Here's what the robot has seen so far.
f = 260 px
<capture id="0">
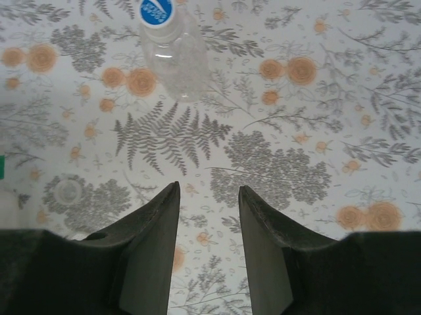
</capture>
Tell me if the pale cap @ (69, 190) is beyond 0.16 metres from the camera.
yes
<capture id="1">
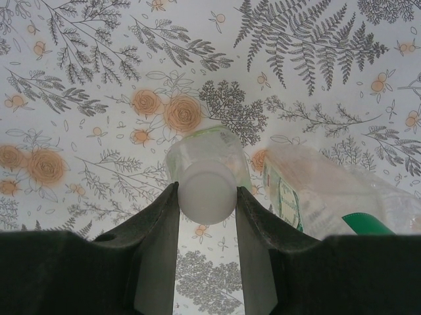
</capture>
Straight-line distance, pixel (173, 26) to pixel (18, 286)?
0.273 metres
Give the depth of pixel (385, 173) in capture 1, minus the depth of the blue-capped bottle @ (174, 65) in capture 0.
0.062 metres
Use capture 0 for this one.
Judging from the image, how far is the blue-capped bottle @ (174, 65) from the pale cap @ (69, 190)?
0.230 metres
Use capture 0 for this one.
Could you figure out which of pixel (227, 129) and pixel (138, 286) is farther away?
pixel (227, 129)
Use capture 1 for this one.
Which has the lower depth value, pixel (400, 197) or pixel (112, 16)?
pixel (112, 16)
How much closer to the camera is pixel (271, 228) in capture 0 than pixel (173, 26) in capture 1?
0.178 metres
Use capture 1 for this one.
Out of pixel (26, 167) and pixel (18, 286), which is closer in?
pixel (18, 286)
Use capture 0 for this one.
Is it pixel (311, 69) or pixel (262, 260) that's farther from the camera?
pixel (311, 69)
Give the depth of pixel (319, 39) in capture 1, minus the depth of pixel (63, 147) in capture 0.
-0.086 metres
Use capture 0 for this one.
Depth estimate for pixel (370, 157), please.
0.336 metres
